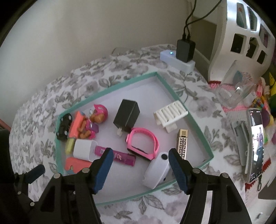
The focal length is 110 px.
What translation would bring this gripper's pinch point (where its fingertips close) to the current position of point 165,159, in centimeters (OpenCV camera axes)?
(3.4, 1.5, 0.6)

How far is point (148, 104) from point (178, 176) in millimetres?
177

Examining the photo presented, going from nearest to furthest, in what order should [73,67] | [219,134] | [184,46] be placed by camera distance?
[219,134]
[184,46]
[73,67]

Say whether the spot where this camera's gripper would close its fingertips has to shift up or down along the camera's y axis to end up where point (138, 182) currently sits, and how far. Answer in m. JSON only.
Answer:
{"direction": "down", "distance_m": 0.069}

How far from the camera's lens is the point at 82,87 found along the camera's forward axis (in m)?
0.31

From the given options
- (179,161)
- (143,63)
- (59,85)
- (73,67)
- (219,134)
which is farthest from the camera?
(73,67)

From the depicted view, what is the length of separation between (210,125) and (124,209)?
0.800 feet

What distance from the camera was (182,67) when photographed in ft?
0.89

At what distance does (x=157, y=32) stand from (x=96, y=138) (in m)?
0.49

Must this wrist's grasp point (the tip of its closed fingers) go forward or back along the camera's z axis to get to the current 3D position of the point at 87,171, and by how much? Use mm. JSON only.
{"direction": "back", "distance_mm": 58}

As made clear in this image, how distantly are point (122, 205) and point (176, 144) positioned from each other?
15.3 centimetres

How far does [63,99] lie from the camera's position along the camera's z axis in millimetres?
303

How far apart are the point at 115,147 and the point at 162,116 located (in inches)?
4.25

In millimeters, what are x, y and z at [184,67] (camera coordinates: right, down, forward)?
(133, -160, 263)

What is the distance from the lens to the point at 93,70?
0.35 meters

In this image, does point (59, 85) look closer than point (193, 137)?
No

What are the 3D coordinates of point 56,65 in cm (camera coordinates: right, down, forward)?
(-43.6, -29.6, 36.8)

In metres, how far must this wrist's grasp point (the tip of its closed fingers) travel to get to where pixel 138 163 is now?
0.06

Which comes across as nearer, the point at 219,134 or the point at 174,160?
the point at 174,160

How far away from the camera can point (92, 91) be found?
0.944 ft

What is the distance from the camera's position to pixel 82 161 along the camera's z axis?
175 mm

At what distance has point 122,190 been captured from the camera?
159 mm

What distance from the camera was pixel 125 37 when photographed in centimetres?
35.6

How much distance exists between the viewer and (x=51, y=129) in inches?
9.98

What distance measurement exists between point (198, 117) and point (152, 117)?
0.10 metres

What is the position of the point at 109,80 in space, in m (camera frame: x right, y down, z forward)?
(-0.093, -0.126, 0.297)

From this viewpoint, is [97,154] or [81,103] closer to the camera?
[97,154]
